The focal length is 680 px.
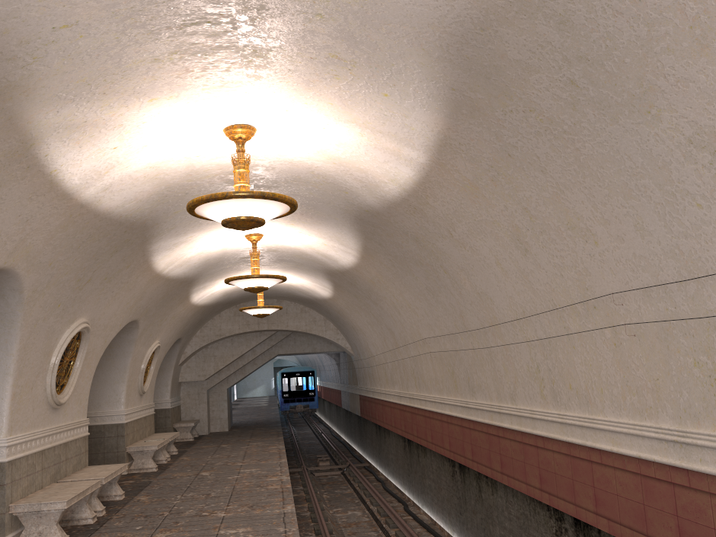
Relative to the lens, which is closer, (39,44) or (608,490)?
(39,44)

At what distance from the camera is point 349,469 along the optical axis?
1855cm

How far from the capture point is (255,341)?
21.0 meters

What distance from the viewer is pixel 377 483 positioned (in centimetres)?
1641

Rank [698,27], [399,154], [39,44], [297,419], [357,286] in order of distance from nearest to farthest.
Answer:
1. [698,27]
2. [39,44]
3. [399,154]
4. [357,286]
5. [297,419]

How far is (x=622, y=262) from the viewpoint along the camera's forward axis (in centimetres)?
465

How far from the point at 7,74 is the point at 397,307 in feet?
27.3

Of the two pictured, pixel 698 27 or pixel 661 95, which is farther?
pixel 661 95

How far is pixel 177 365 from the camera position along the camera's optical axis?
64.6 ft

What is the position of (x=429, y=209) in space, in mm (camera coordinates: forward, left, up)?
(7029, -738, 609)

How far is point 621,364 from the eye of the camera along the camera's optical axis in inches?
201

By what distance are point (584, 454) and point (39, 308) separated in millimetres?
5837

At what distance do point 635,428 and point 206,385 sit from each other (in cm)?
1793

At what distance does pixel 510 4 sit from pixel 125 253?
6.58 meters

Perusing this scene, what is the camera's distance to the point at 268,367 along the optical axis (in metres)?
57.4

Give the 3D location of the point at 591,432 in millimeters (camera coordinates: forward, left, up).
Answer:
(5726, -1970, -1383)

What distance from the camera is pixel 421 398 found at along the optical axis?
12115 mm

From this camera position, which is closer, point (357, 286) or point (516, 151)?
point (516, 151)

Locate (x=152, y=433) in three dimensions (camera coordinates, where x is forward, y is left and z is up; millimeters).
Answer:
(16088, 4924, -3945)

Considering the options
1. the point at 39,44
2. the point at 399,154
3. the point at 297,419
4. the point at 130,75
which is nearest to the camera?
the point at 39,44

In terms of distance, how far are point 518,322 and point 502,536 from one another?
3.22 metres

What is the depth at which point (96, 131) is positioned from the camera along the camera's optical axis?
539 cm

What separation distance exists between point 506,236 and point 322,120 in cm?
194
